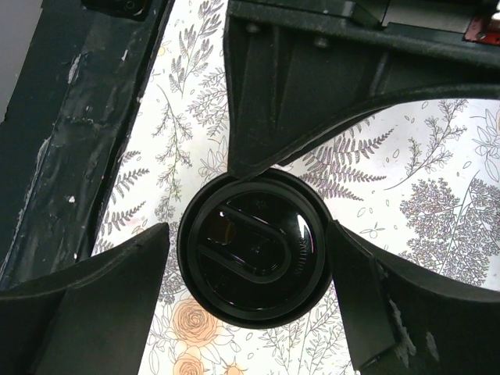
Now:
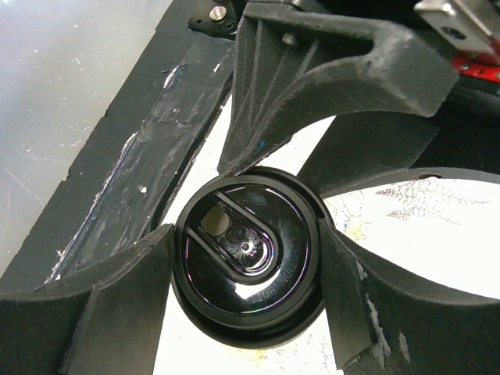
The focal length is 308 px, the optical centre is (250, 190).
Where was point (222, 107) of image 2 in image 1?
[139, 100]
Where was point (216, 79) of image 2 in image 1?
[127, 69]
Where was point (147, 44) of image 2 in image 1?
[35, 27]
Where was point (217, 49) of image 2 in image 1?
[121, 32]
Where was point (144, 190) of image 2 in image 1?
[72, 199]
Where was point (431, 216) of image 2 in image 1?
[341, 194]
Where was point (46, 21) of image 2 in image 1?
out of view
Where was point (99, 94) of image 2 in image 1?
out of view
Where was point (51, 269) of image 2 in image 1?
out of view
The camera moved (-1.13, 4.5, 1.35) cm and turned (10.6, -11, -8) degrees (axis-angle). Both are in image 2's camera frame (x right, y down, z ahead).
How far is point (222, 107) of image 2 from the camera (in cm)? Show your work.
Match in image 1: (139, 100)
Lens distortion: small
With the camera's turn undone = (139, 100) rotated by (-10.6, 11, 8) degrees = (214, 153)
Parallax in y = 153 - 107 = 46 px
Pixels from centre = 153 - 190 = -37 px
Depth = (focal length · move down - pixels from centre · move ahead) / parallax = (308 · 4.5 - (-37) · 1.35) / 46 = (1386 - (-49.95)) / 46 = 1435.95 / 46 = 31.2 cm
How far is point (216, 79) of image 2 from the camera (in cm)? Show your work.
Match in image 1: (127, 69)
Lens distortion: small
With the camera's turn undone = (127, 69) rotated by (-10.6, 11, 8) degrees = (208, 125)
Parallax in y = 125 - 79 = 46 px
Pixels from centre = 125 - 190 = -65 px
Depth = (focal length · move down - pixels from centre · move ahead) / parallax = (308 · 4.5 - (-65) · 1.35) / 46 = (1386 - (-87.75)) / 46 = 1473.75 / 46 = 32.0 cm
